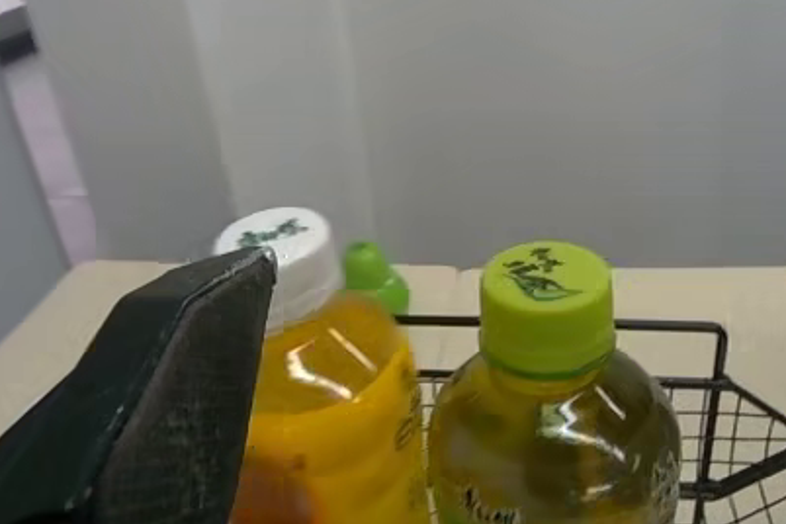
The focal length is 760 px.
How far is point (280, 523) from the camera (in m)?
0.161
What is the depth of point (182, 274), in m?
0.087
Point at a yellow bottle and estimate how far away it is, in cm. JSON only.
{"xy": [339, 390], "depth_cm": 19.6}
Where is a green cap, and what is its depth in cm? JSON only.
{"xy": [546, 311], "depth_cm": 16.4}
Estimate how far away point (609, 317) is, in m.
0.173
